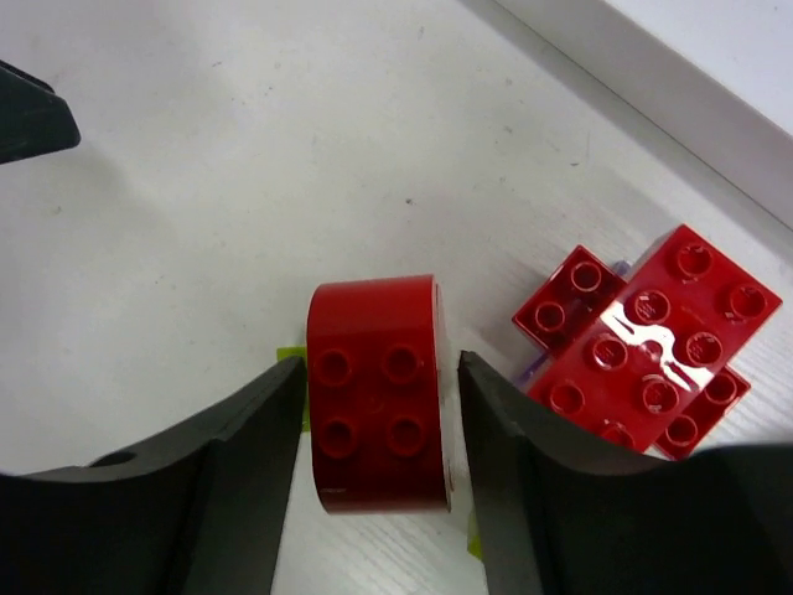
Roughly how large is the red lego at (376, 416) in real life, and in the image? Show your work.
Real size: about 5.9 cm
Opposite edges: (371, 280), (381, 511)
Size in the image = sqrt((381 - 371)^2 + (511 - 280)^2) = 231 px
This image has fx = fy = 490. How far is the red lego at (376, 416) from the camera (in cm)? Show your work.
Distance from the camera = focal length * real size / size in the image = 490 * 5.9 / 231 = 12.5 cm
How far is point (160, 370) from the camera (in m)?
0.208
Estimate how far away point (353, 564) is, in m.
0.188
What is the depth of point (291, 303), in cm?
20.2
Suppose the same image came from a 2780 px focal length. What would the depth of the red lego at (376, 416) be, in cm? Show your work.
Distance from the camera = focal length * real size / size in the image = 2780 * 5.9 / 231 = 71.0 cm
